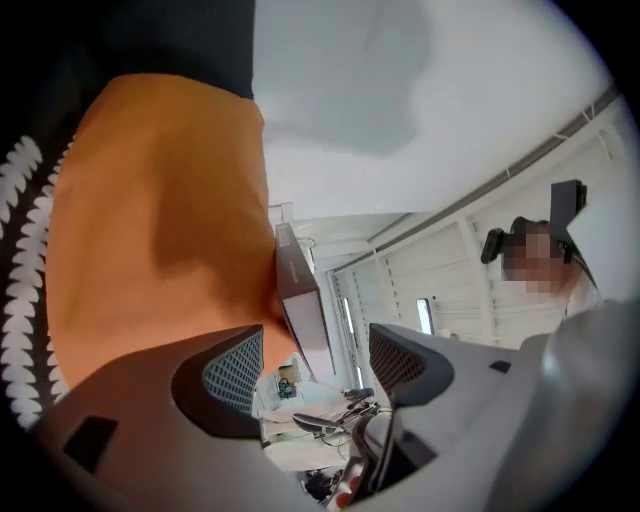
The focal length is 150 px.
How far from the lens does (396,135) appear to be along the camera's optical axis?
538 millimetres

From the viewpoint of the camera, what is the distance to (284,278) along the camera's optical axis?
0.422 feet

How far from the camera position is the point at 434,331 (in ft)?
6.132

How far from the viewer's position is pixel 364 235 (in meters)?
2.847

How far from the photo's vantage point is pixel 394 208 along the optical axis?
4.403 ft

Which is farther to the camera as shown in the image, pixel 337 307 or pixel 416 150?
pixel 337 307

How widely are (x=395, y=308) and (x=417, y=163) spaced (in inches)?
121.71

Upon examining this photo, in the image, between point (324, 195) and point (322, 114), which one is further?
point (324, 195)

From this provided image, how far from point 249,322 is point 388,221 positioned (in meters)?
2.505

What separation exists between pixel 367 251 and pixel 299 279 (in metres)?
3.479

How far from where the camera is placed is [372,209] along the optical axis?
127.7 cm

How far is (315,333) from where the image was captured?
0.414ft

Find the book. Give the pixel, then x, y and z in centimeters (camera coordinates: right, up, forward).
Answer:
(300, 295), at (-1.4, -2.9, 10.1)

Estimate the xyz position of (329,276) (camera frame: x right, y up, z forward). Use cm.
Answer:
(37.3, -94.6, 610.1)

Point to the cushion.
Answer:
(159, 229)

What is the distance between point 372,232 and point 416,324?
2014 millimetres

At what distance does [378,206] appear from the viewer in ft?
4.094

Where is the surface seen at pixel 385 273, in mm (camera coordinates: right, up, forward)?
(1469, -455, 3234)

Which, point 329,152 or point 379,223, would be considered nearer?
point 329,152
